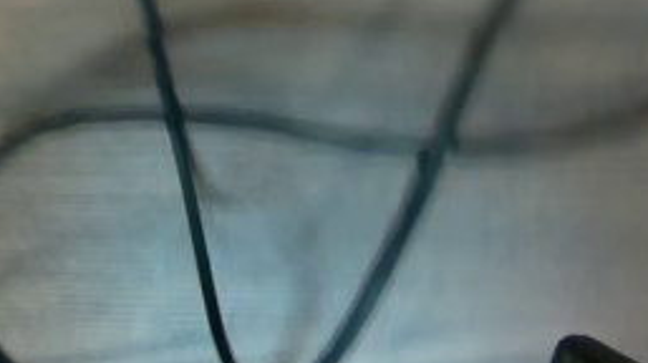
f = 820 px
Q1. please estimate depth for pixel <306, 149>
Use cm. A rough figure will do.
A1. 26

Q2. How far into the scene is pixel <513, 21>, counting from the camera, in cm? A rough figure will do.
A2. 25

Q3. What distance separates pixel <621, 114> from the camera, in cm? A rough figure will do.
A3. 26

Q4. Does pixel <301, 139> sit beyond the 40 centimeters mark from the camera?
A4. No

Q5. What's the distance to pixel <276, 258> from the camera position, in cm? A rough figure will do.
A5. 28

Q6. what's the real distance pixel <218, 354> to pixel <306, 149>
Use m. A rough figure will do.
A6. 0.08

